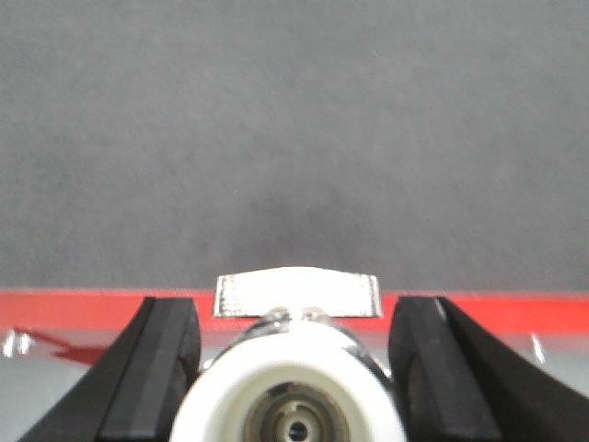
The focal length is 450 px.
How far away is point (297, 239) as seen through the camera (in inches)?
16.05

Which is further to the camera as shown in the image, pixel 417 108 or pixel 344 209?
pixel 417 108

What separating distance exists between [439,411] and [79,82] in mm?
554

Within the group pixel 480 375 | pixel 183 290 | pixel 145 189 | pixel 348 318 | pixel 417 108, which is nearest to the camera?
pixel 480 375

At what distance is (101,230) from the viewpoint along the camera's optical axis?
1.363 ft

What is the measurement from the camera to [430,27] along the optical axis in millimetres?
571

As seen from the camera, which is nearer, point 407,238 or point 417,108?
point 407,238

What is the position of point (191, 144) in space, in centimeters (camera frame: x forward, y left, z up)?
(47.0, 10.5, 6.4)

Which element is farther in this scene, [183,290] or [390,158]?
[390,158]

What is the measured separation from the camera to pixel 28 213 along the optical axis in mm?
427

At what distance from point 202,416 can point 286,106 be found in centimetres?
44.1

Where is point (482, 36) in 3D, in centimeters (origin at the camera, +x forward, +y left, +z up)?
(56.0, -23.0, 20.7)

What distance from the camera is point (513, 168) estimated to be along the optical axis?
0.447 meters

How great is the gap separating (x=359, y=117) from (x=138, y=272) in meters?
0.271

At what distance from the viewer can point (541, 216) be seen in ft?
1.363

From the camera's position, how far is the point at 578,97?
1.655ft

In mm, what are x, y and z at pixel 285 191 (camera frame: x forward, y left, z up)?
(434, 8, 14)

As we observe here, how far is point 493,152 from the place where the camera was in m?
0.457

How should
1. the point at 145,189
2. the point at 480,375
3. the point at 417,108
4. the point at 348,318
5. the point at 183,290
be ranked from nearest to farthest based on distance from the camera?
the point at 480,375 < the point at 348,318 < the point at 183,290 < the point at 145,189 < the point at 417,108

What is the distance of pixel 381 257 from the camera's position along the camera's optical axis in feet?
1.299

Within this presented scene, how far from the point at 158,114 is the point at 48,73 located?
0.157 m

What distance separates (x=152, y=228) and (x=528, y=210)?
1.128 feet

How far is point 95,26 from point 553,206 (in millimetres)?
560
